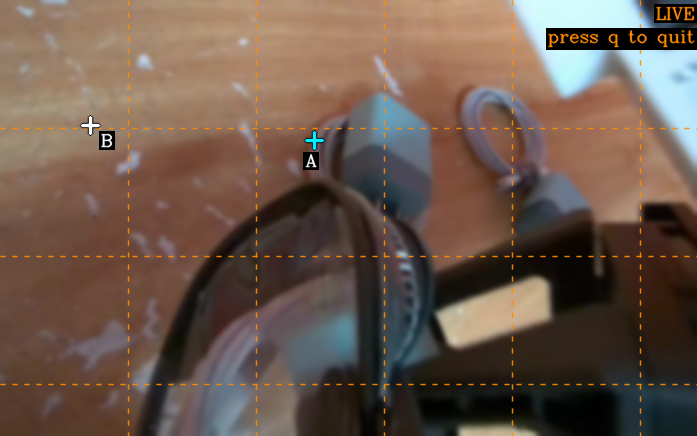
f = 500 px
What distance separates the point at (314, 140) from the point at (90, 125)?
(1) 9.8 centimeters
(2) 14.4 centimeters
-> (1)
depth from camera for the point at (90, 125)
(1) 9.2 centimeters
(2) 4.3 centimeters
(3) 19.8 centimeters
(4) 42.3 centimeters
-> (3)
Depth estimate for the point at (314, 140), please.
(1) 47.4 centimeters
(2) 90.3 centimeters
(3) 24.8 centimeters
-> (3)
